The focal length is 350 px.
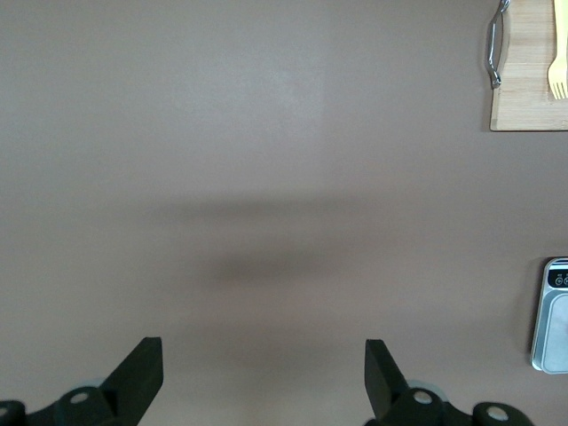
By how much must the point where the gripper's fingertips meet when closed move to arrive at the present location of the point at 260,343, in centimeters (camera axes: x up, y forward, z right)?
(-14.3, 39.6, -3.3)

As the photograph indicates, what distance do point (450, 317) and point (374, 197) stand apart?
24.8 cm

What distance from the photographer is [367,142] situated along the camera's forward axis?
50.2cm

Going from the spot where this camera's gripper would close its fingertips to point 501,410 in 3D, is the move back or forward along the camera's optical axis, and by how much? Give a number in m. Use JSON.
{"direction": "back", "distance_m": 0.070}

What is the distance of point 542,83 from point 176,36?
521 mm

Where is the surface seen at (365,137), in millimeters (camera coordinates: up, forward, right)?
(116, 500, 114)

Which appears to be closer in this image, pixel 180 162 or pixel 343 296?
pixel 180 162

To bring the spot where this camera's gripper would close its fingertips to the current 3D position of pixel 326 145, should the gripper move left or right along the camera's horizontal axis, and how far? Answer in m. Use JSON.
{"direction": "right", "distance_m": 0.067}

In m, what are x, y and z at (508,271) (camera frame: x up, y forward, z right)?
(-0.089, 0.562, 0.366)

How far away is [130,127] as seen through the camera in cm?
47.6

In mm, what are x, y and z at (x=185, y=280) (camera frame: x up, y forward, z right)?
(-97, 529, -157)

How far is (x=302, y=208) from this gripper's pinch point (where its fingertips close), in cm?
36.2

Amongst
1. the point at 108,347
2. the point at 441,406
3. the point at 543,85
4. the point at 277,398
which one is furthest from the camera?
the point at 277,398

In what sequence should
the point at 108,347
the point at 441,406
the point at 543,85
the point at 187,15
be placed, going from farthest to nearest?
1. the point at 108,347
2. the point at 543,85
3. the point at 187,15
4. the point at 441,406

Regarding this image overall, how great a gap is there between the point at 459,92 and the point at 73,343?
0.703m

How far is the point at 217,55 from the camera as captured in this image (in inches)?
18.25

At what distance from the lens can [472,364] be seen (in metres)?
0.596

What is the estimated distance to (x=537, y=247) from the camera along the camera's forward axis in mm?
556

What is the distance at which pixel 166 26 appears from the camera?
452mm

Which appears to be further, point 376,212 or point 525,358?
point 525,358

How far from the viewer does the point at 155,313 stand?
53.7 centimetres

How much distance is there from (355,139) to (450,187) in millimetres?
167

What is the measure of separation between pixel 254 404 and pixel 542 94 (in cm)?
66.3

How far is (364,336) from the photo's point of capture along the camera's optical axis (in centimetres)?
57.0

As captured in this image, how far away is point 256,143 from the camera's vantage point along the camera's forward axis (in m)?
0.492

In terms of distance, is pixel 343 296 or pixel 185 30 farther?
pixel 343 296

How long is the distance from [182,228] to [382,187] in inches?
12.06
